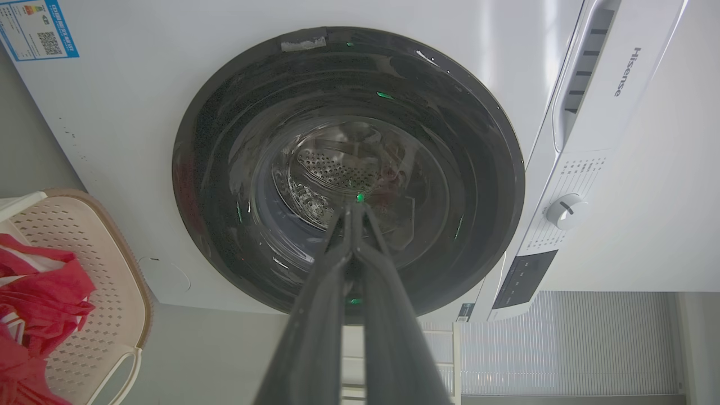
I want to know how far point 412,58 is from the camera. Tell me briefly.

From the lens, point 412,58 is about 295 millimetres away.

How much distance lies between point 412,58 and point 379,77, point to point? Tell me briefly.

The distance from point 412,58 to point 379,77 is 41 millimetres.

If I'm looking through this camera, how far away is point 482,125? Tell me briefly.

The camera's distance to point 482,125 comes out to 329 millimetres.

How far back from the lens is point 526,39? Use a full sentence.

From the viewpoint of this photo, point 526,39 is 300 millimetres away.

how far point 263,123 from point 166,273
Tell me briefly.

From point 263,123 to point 166,273 it is 441 millimetres.

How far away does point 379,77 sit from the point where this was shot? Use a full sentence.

The estimated depth of point 379,77 from the camera is 312 millimetres.

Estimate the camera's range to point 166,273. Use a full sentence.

From the viewpoint of this photo, point 166,273 is 573 millimetres away.

